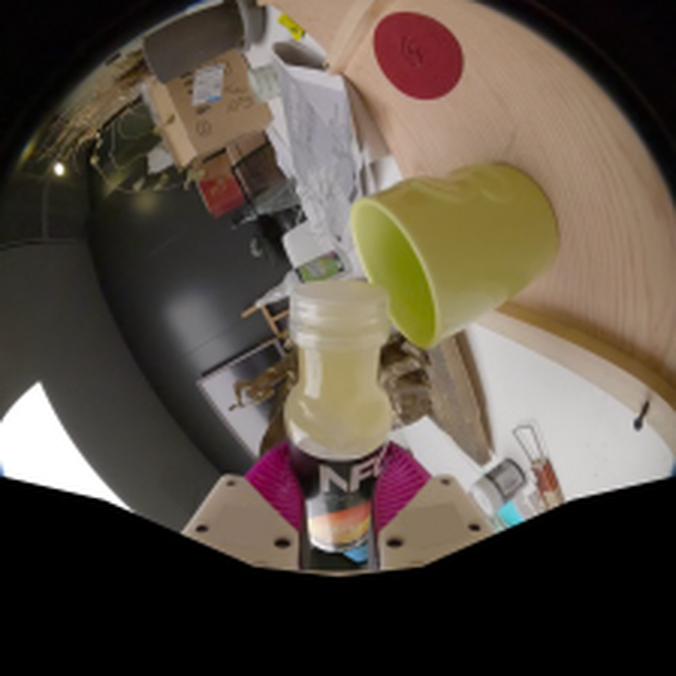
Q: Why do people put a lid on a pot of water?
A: To make it boil faster.
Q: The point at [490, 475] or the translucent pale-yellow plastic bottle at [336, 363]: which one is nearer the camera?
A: The translucent pale-yellow plastic bottle at [336, 363] is nearer.
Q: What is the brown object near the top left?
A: It is a cardboard box with a label on it.
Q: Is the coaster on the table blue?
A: No, the round coaster-like disc on the table is dark red.
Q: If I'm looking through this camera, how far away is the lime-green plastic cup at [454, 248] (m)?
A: About 0.085 m from the camera.
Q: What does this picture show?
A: A gripper with magenta fingers holds a bottle of pale-yellow liquid near a yellow-green cup, with a cluttered room behind.
